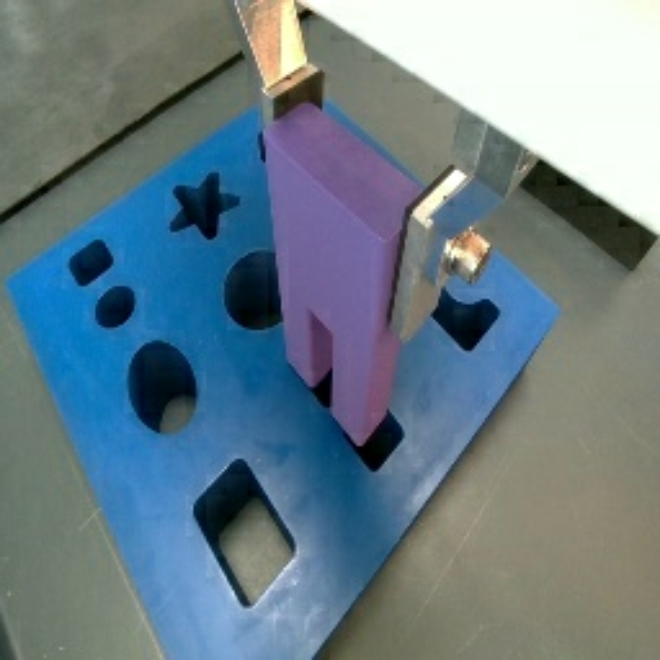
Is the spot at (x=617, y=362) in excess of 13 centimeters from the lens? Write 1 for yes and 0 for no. 1
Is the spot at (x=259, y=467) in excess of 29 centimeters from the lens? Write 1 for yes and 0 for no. 0
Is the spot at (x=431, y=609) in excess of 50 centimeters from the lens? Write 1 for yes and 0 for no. 0
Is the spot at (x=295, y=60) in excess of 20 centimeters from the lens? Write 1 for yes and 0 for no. 0
